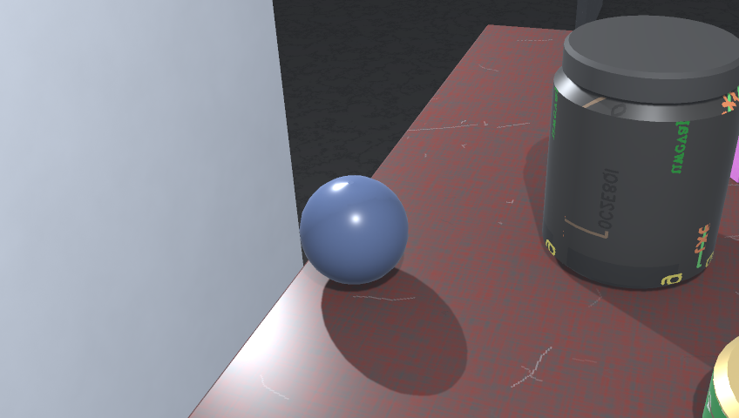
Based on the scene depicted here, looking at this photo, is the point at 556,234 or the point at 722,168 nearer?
the point at 722,168

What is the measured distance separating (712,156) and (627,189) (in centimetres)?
3.9

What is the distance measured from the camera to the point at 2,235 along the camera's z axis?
0.527 meters

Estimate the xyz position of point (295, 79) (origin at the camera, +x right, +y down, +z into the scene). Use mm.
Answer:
(-255, -448, 2731)

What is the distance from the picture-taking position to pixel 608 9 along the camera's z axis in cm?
320.3

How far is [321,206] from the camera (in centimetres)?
37.9

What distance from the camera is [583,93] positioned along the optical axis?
1.169 feet

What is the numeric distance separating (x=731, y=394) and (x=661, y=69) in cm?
13.7

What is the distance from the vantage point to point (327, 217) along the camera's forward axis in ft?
1.231

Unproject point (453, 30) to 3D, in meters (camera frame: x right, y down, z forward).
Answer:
(0.329, -0.700, 3.084)

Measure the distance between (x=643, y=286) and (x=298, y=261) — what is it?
640mm

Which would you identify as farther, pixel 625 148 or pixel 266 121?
pixel 266 121

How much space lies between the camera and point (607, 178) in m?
0.360

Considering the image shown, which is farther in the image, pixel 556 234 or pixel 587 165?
pixel 556 234

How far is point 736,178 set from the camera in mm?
470

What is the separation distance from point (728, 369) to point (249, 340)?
8.10 inches

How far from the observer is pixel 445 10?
3.292 metres
